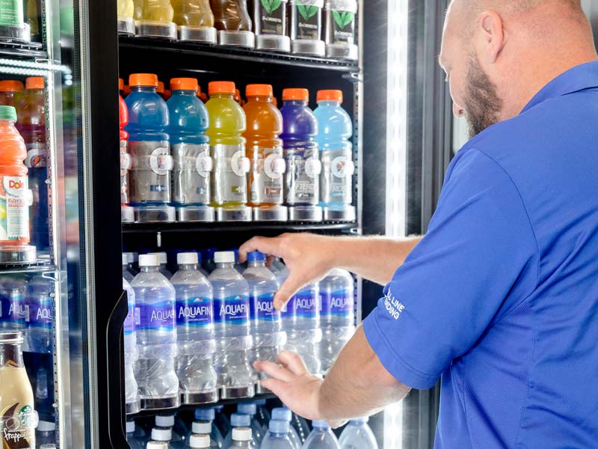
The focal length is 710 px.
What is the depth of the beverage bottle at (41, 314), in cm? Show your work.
Opposite edges: (40, 274), (40, 353)
Physical size ≈ 21.8 cm
Apparent size = 353 - 274 = 79 px
Distance from the camera = focal length × physical size / apparent size = 710 × 21.8 / 79 = 195.9 cm
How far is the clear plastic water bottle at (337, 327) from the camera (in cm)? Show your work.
Opposite edges: (331, 271), (333, 363)
Physical size ≈ 32.9 cm
Apparent size = √((333 - 331)² + (363 - 271)²) = 92 px
Distance from the camera = focal length × physical size / apparent size = 710 × 32.9 / 92 = 253.9 cm
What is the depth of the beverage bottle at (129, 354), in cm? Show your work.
Opposite edges: (128, 282), (132, 413)
Physical size ≈ 37.4 cm
Apparent size = √((132 - 128)² + (413 - 282)²) = 131 px
Distance from the camera = focal length × physical size / apparent size = 710 × 37.4 / 131 = 202.7 cm
